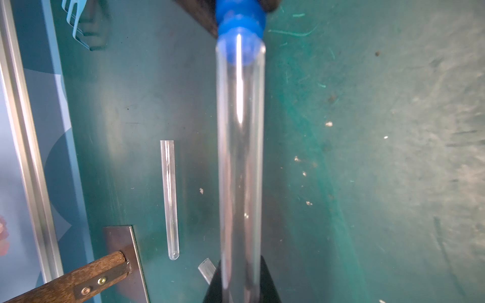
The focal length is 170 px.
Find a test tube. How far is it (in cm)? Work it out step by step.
Location: (165, 143)
Endpoints: (167, 140), (173, 259)
Size in the image = √((173 - 167)² + (259 - 140)²) = 119 px
True size ≈ 14.7 cm
Depth = focal length × true size / size in the image = 170 × 14.7 / 119 = 21.0 cm
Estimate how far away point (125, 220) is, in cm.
30.8
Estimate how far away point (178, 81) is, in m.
0.188
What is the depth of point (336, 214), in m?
0.120
